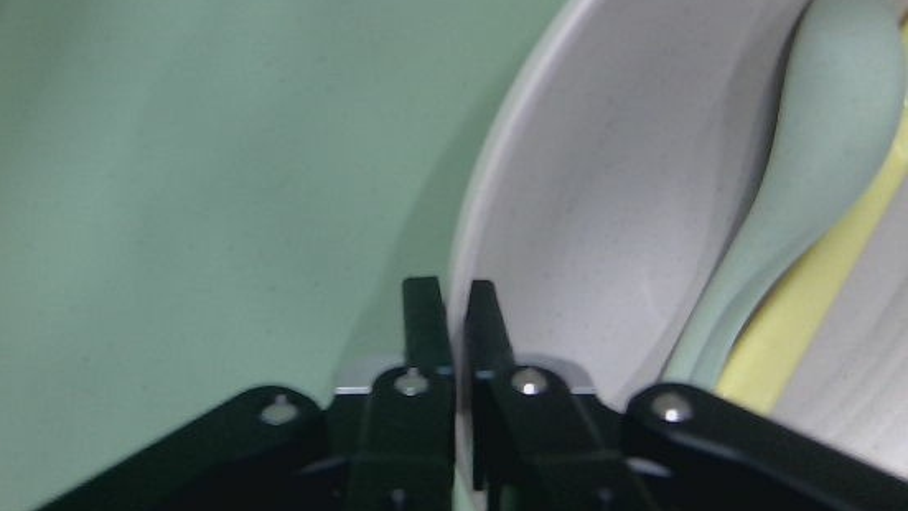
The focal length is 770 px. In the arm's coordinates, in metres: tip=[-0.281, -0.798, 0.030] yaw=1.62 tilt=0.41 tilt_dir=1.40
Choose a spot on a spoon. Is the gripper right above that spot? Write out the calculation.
Spoon: pixel (819, 165)
Spot straight below the gripper: (409, 287)
Gap right in the picture ≈ 0.086 m
Gap up in the picture ≈ 0.027 m
Picture right, in the arm's axes = (cos(yaw), sin(yaw)) = (cos(1.62), sin(1.62)) = (-0.049, 0.999)
Picture up, in the arm's axes = (-sin(yaw), cos(yaw)) = (-0.999, -0.049)
Move = gap right × picture right + gap up × picture up = 0.086 × (-0.049, 0.999) + 0.027 × (-0.999, -0.049) = (-0.031, 0.085) m
Goal = tip + move = (-0.281, -0.798) + (-0.031, 0.085) = (-0.312, -0.713) m
Length of the move = √((-0.031)² + 0.085²) = 0.090 m
Lined up (within 0.02 m)? 0.090 ≥ 0.02, so no
